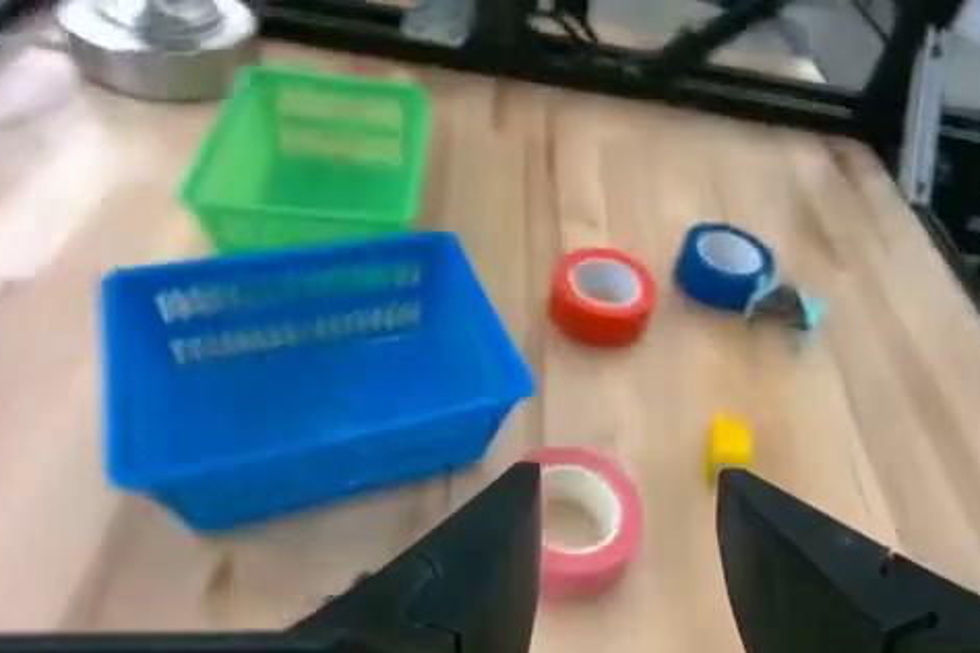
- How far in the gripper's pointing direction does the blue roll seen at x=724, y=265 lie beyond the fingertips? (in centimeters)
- 32.7 centimeters
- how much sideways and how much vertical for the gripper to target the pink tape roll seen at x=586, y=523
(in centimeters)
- Left by 0.4 centimeters, then down by 11.0 centimeters
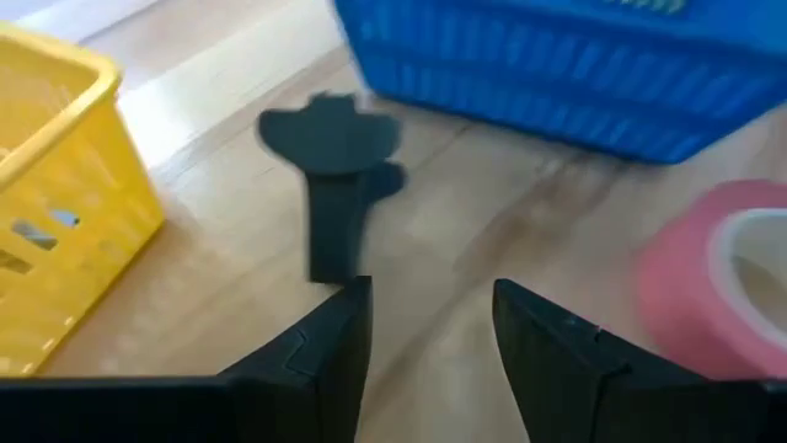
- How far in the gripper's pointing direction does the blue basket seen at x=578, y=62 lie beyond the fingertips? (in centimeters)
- 2.9 centimeters
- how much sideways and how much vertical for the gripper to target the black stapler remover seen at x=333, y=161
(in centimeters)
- Left by 2.7 centimeters, then up by 3.5 centimeters
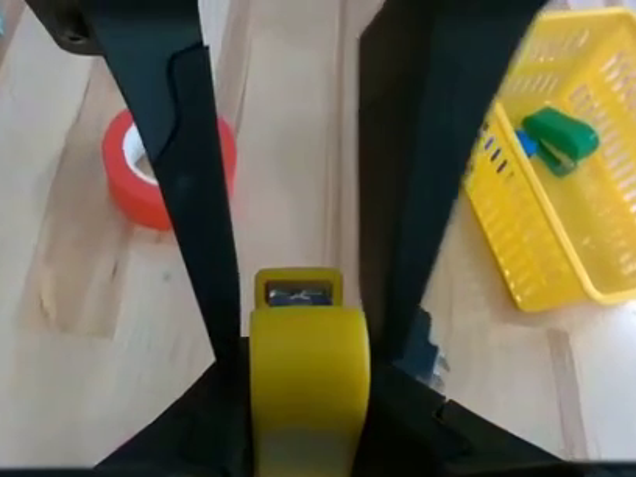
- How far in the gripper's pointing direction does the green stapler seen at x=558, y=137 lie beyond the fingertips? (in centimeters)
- 19.9 centimeters
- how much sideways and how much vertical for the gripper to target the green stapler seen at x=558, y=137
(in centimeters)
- Right by 15.9 centimeters, then up by 3.0 centimeters
